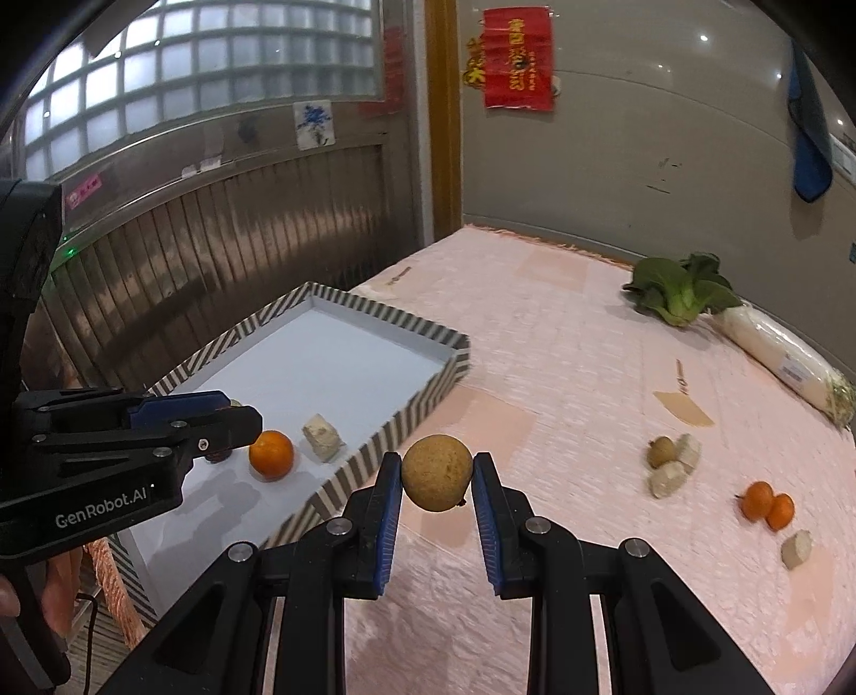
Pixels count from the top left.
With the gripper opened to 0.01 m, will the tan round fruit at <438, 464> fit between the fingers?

No

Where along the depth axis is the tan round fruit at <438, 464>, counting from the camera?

About 0.108 m.

